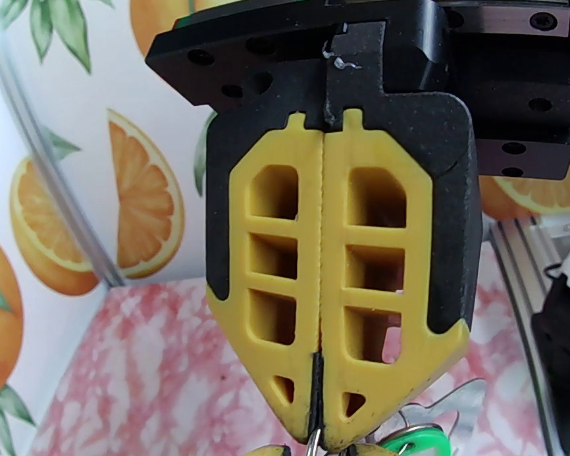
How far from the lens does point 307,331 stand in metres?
0.08

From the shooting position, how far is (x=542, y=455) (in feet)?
1.15

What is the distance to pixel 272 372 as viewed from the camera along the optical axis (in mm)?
84

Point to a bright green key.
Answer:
(426, 439)

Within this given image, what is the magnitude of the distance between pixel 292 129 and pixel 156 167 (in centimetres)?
67.1

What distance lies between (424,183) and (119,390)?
0.65m

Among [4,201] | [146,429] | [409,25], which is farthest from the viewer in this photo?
[4,201]

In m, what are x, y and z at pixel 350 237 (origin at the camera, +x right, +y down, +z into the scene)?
(0.011, 0.002, 0.075)

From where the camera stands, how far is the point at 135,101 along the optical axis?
64.3 cm

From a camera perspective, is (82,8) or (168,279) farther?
(168,279)

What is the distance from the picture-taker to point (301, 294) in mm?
80

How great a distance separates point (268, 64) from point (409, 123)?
34 mm

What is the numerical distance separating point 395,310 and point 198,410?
529 millimetres

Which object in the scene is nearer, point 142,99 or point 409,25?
point 409,25

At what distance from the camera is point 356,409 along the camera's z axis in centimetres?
8.0

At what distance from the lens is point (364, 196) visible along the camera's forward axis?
0.255 ft

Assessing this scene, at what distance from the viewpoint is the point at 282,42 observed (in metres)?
0.09

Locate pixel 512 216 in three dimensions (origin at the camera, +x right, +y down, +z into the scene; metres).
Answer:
(0.369, -0.020, 0.657)
